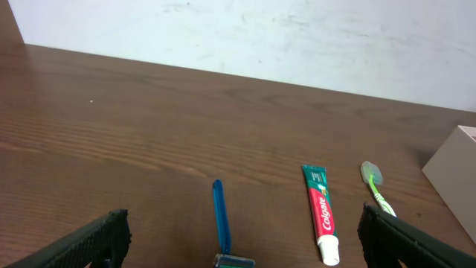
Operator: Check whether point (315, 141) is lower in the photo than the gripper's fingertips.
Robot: No.
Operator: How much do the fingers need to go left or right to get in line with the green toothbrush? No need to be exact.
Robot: About 193 millimetres right, I think.
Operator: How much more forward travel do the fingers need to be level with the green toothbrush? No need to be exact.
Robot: 214 millimetres ahead.
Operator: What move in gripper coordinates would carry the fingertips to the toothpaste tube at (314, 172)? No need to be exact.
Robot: The gripper should go 106 millimetres right, 125 millimetres down and 212 millimetres forward.
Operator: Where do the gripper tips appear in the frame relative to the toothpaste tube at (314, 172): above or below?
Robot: In the frame, the gripper tips are below the toothpaste tube at (314, 172).
